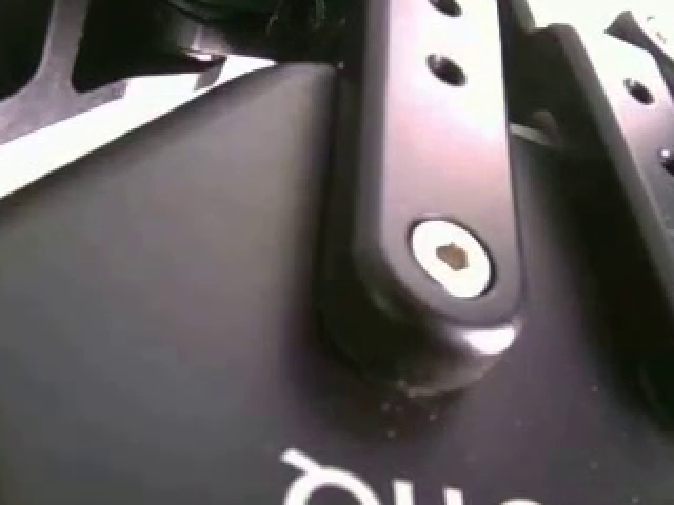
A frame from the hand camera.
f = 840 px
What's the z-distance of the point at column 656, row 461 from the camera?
About 80 millimetres.
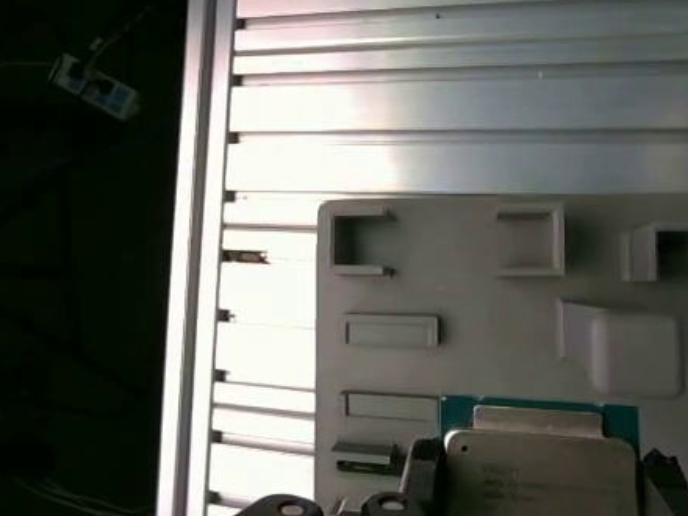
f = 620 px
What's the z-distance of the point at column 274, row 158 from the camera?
About 386 millimetres.
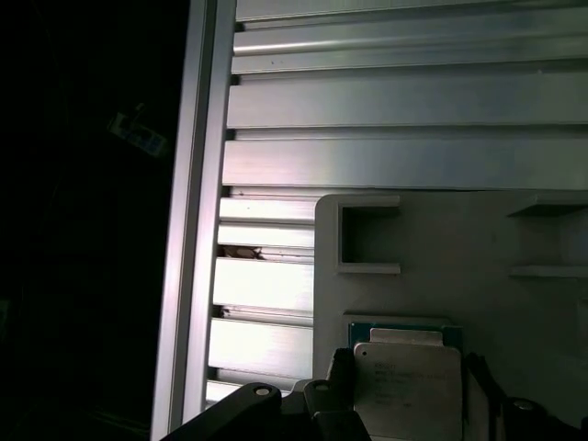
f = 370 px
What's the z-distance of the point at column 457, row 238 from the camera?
About 201 millimetres.
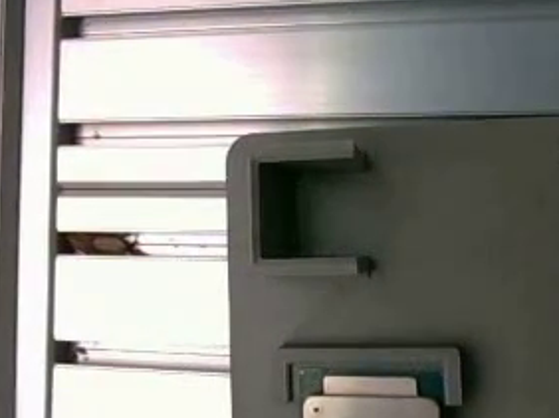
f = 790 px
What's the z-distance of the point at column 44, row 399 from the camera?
About 279 millimetres.
